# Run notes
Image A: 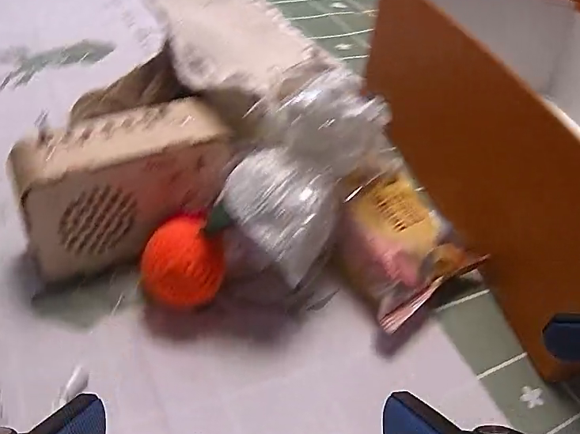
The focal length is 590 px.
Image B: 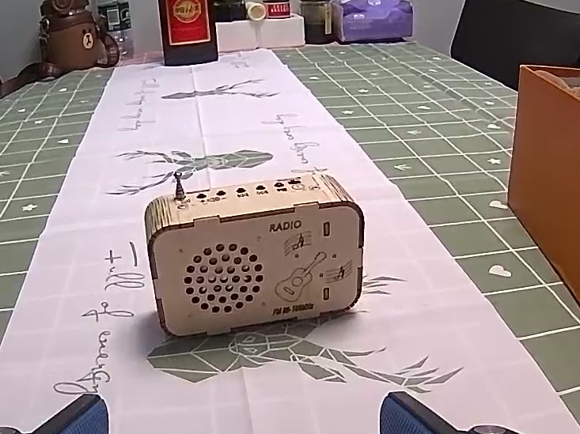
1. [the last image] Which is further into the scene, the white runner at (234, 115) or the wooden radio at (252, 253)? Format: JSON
{"estimate": "white runner"}
